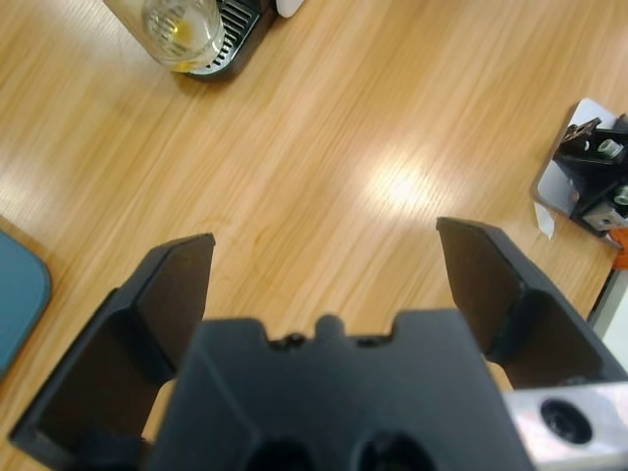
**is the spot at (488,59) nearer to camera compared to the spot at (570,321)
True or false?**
False

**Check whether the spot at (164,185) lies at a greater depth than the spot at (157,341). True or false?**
True

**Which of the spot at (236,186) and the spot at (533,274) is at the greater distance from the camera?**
Farther: the spot at (236,186)

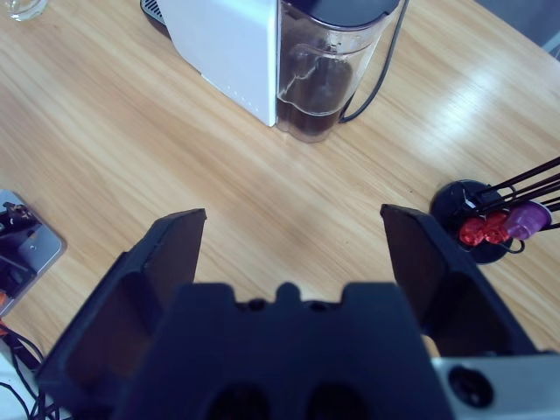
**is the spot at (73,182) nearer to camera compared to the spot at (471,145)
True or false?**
True

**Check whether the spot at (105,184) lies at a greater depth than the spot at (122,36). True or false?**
False

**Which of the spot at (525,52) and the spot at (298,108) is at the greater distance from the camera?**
Farther: the spot at (525,52)

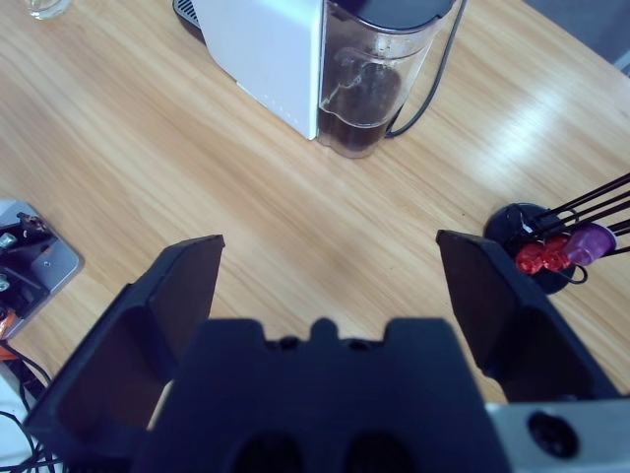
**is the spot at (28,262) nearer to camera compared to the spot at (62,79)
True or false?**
True

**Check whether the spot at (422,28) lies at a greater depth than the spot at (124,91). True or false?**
False

